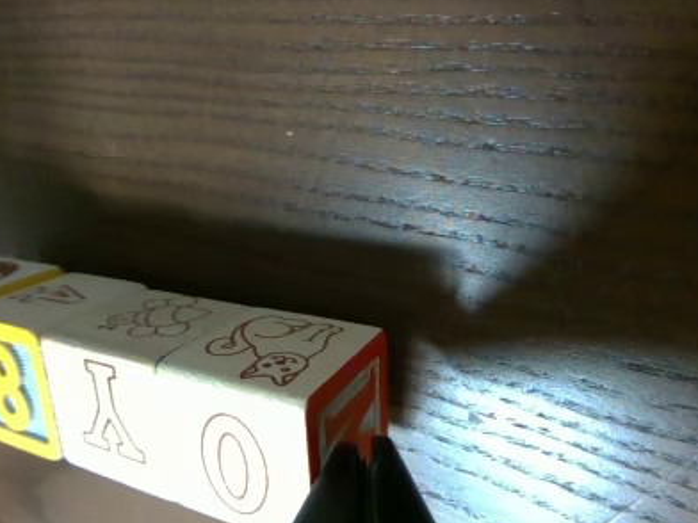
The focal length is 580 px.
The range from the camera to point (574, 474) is 10.4 cm.
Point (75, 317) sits 11.8 cm from the camera.
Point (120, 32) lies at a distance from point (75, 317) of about 6.0 cm.
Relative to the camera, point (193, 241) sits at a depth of 13.0 cm.
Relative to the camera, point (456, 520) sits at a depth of 12.0 cm.
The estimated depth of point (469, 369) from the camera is 10.7 cm.
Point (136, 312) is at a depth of 11.9 cm.
